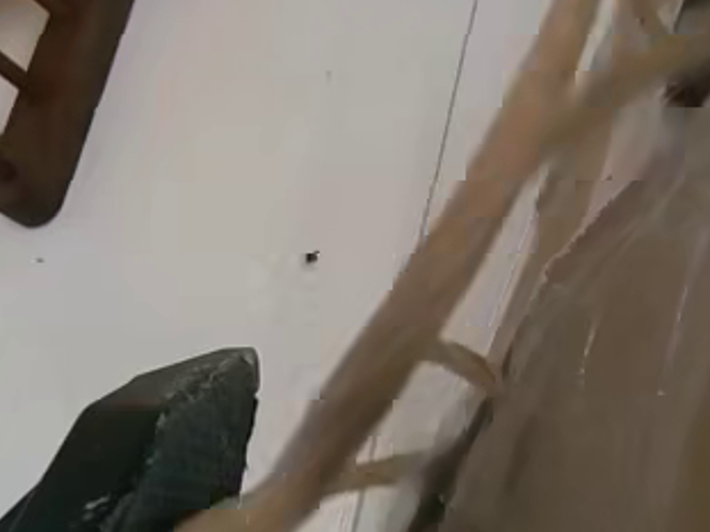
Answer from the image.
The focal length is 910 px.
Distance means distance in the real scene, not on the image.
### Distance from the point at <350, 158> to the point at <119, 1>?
The estimated distance from the point at <350, 158> to the point at <119, 1> is 13.6 cm.

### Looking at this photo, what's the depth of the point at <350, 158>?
The estimated depth of the point at <350, 158> from the camera is 29.6 cm.

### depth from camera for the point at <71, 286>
The distance from the camera to the point at <71, 286> is 33.0 cm.

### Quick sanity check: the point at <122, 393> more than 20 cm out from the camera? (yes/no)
No

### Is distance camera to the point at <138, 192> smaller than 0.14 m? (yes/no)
No

